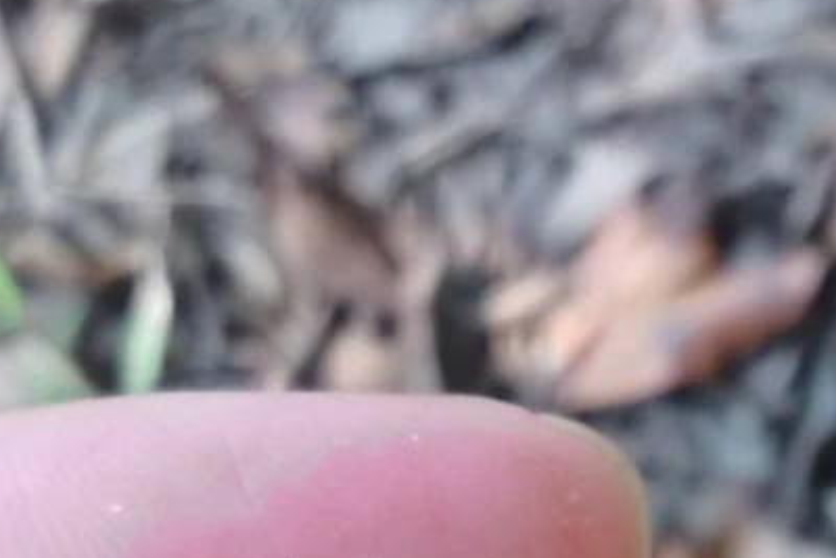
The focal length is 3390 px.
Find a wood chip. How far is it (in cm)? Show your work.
Pixel: (694, 333)
Edge pixels: (556, 402), (826, 266)
Apparent span = √((826 - 556)² + (402 - 266)²) = 302 px
Actual span ≈ 3.3 cm
Distance = focal length × actual span / apparent span = 3390 × 3.3 / 302 = 37.0 cm
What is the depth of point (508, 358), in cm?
37.3
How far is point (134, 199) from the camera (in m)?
0.386
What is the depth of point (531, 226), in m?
0.378
